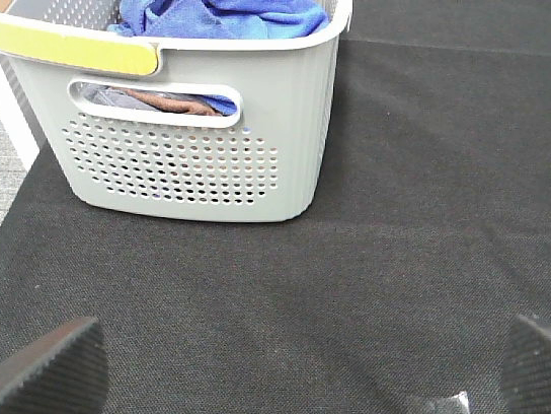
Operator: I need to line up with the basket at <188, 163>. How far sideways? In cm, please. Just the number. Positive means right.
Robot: -9.1
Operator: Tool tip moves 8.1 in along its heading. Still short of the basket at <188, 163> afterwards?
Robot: yes
